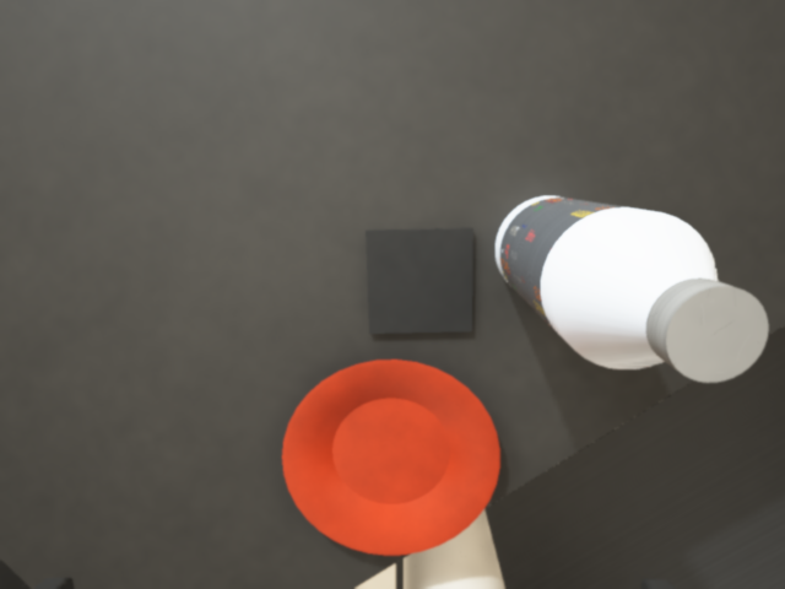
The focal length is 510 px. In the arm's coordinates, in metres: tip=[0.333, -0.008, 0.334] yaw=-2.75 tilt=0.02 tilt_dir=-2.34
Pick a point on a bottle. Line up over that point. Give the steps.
Bottle: at (629, 288)
Going straight down, the gripper lands at: (385, 285)
Gap right in the picture: about 0.088 m
Gap up in the picture: about 0.031 m
Picture right, in the arm's axes = (cos(yaw), sin(yaw)) = (cos(-2.75), sin(-2.75)) = (-0.924, -0.382)
Picture up, in the arm's axes = (-sin(yaw), cos(yaw)) = (0.382, -0.924)
Move = gap right * picture right + gap up * picture up = 0.088 * (-0.924, -0.382) + 0.031 * (0.382, -0.924) = (-0.069, -0.062) m
Target = tip + move = (0.333, -0.008) + (-0.069, -0.062) = (0.264, -0.070) m
Length of the move = sqrt((-0.069)^2 + (-0.062)^2) = 0.093 m
Lined up already (within 0.02 m)? 0.093 >= 0.02, so no
